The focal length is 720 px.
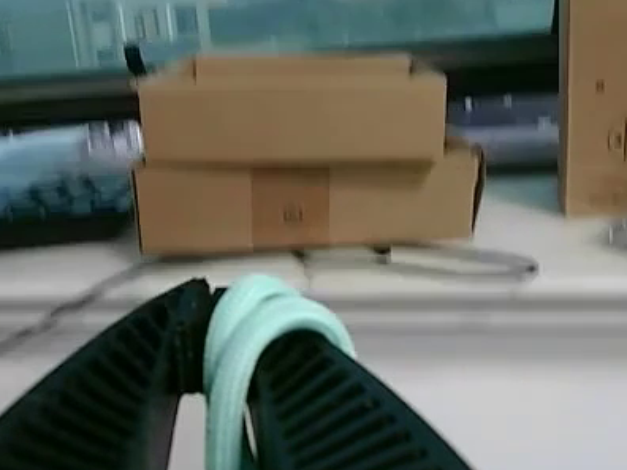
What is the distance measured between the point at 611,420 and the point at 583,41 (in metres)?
0.227

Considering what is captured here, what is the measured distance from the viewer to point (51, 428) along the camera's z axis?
93 millimetres

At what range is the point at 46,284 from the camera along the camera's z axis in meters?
0.463

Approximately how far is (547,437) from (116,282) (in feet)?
0.912

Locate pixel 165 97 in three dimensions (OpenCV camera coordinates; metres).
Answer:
(-0.083, -0.077, 0.392)

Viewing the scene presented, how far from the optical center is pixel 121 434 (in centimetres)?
9.5

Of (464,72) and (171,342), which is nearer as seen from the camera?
(171,342)

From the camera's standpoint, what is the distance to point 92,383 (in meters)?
0.102

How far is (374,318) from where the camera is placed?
17.36 inches

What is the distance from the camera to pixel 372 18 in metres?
0.658

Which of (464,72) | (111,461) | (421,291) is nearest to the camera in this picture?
(111,461)

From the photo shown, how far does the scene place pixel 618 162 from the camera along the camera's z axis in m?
0.482

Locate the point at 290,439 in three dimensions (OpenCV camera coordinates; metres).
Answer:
(-0.003, 0.027, 0.097)

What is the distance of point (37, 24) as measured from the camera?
673 mm

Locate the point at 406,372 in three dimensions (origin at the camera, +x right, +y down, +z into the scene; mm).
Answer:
(56, 83, 453)

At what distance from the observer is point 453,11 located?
65.4 cm

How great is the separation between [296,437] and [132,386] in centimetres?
2.5

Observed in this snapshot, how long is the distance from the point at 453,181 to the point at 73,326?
268mm

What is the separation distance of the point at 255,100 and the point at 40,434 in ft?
1.017

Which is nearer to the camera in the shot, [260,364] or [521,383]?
[260,364]

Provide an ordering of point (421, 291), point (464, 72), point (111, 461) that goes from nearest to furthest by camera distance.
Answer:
point (111, 461), point (421, 291), point (464, 72)

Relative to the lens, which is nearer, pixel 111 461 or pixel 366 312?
pixel 111 461

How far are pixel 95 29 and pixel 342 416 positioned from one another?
0.653 metres
